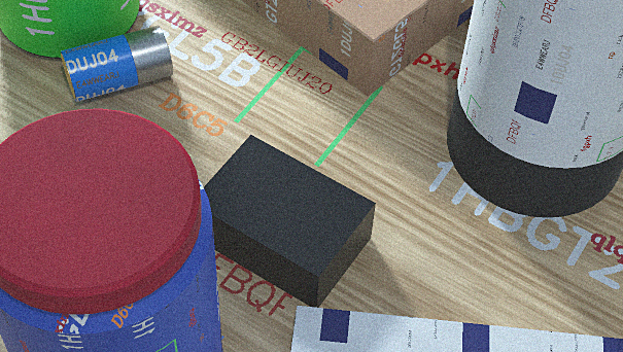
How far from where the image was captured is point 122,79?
0.542 metres

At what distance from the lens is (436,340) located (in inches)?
18.45

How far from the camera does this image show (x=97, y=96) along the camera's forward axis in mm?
555

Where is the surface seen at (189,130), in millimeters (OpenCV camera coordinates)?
(-60, -23, 544)

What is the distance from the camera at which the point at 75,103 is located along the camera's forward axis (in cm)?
55.2

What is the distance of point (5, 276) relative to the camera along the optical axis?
13.57 inches

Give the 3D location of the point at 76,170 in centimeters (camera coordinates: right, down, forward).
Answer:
(-7.8, -0.2, 36.8)

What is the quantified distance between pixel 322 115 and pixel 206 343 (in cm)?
17.4

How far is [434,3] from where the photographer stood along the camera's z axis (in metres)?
0.550

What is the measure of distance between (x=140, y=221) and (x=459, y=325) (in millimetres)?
174

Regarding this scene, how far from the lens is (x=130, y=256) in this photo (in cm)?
34.9

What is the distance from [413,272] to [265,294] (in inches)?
2.69

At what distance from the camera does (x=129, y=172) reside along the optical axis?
0.368 m

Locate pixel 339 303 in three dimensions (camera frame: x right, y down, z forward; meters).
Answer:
(0.012, 0.057, 0.489)

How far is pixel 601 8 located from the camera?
16.02 inches
